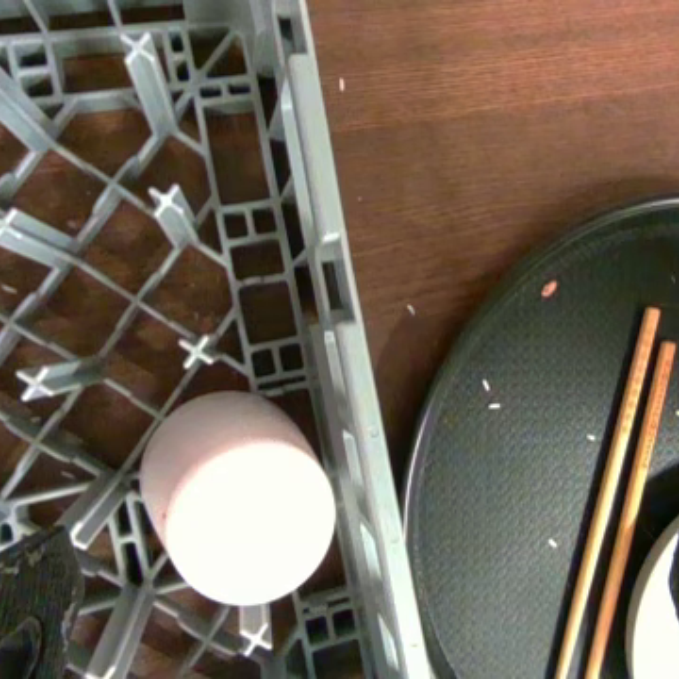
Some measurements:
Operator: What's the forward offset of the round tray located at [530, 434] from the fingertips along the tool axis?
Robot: 208 millimeters.
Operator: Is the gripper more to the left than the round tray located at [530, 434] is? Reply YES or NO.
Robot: YES
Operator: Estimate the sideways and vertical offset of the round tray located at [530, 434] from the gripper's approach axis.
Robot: The in-plane displacement from the gripper axis to the round tray located at [530, 434] amounts to 83 millimeters right and 121 millimeters down.
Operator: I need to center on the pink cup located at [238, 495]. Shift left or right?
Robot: Left!
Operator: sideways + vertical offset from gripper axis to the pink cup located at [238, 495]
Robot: To line the gripper up with the pink cup located at [238, 495] in its own frame, it should move 47 millimeters left and 64 millimeters down.
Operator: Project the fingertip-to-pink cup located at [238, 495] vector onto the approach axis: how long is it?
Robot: The pink cup located at [238, 495] is 91 millimeters ahead.
